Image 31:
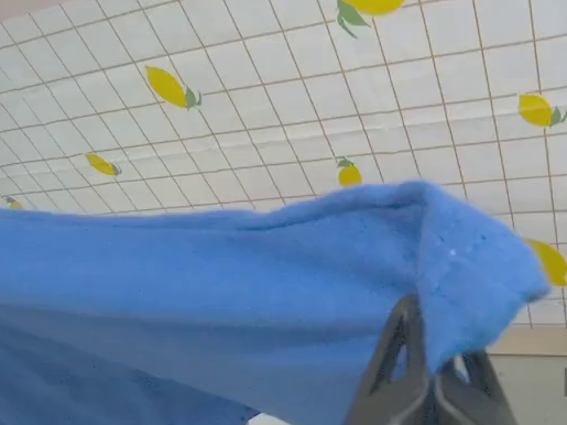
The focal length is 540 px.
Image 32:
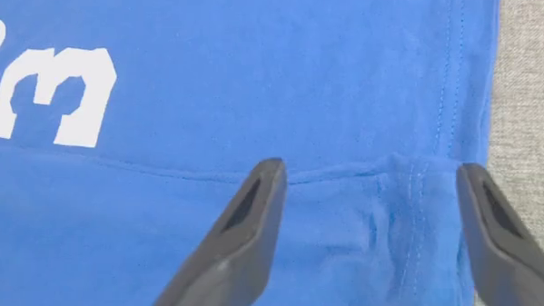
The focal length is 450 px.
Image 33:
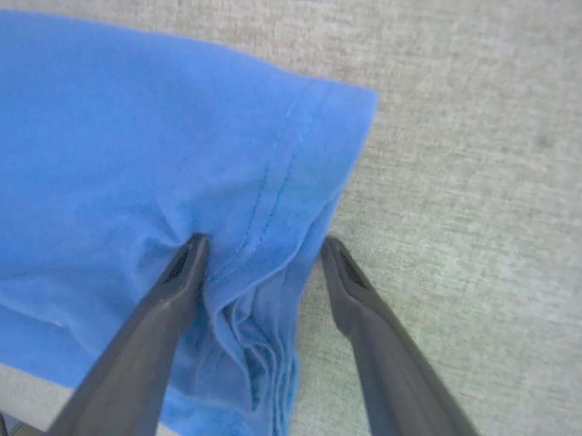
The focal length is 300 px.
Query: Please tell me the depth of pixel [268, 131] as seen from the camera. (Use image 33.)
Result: 0.088 m
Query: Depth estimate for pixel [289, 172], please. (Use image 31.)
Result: 0.715 m
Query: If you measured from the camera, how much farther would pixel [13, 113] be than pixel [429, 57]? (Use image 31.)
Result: 0.298 m
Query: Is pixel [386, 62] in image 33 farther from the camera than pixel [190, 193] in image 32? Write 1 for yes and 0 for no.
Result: 0
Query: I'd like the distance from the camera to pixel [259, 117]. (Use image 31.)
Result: 0.678 m
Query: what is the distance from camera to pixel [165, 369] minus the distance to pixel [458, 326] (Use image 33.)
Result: -0.027 m
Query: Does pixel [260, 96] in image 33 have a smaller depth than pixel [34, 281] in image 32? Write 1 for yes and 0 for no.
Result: 1
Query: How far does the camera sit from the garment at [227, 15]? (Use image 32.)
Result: 0.216 m
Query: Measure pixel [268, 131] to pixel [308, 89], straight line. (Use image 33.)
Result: 0.016 m
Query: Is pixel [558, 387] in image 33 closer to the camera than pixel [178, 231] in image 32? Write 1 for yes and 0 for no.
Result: 1
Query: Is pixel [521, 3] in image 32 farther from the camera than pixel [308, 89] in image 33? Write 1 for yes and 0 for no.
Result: 1
